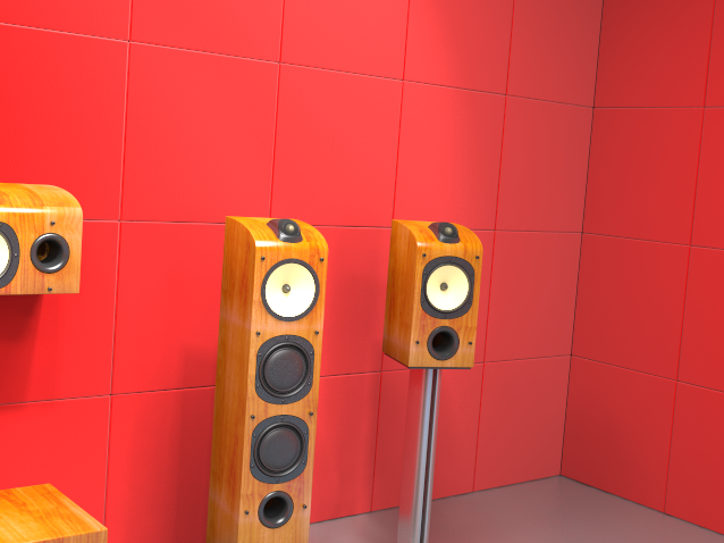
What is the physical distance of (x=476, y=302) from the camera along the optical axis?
2.92 meters

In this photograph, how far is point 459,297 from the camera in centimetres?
291

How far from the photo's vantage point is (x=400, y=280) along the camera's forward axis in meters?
2.96

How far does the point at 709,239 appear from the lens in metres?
3.61

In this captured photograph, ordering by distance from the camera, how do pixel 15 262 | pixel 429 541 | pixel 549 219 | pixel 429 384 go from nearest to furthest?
pixel 15 262, pixel 429 384, pixel 429 541, pixel 549 219

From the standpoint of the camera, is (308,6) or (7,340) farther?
(308,6)

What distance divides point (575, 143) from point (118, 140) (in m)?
1.93

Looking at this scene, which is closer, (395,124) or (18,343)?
(18,343)

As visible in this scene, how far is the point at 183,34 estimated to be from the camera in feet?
9.42

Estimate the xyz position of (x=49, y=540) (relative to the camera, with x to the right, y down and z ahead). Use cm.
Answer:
(-67, 57, 216)

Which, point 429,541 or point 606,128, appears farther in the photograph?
point 606,128

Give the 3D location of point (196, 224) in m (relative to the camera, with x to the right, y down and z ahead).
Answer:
(-0.49, -0.14, 2.97)

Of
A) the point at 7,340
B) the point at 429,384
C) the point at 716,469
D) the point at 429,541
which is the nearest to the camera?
the point at 7,340

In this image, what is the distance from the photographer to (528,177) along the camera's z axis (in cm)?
383

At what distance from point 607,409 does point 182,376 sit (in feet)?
5.91

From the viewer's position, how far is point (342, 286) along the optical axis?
334 cm

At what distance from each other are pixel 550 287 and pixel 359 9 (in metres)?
1.40

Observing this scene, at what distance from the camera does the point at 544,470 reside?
410 cm

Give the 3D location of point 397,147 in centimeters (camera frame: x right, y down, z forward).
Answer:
(12, -42, 342)

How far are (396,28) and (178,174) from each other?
0.94m

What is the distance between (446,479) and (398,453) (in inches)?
10.9

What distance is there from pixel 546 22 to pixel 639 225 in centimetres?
85

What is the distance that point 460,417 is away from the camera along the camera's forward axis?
3762 mm
